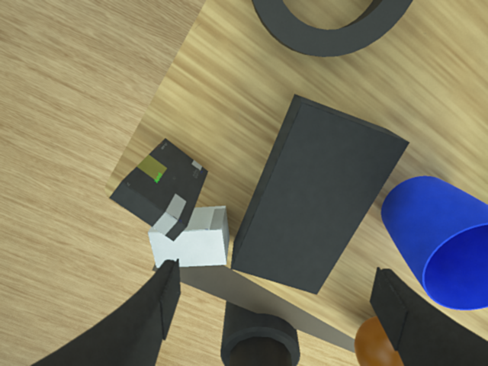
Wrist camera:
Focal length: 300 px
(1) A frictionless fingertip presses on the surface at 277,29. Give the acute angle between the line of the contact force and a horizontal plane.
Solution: 90 degrees
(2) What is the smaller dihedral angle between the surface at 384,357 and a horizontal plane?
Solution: 50 degrees
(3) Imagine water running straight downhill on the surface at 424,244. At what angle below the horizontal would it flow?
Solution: 89 degrees
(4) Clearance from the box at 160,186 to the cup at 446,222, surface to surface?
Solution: 16 cm
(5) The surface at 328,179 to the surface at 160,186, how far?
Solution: 12 cm
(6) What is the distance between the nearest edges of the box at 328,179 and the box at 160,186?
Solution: 4 cm
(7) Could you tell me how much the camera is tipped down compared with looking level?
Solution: 66 degrees
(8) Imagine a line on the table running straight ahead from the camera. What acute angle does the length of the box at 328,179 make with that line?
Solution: 15 degrees
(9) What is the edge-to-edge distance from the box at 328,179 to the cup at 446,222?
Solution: 3 cm
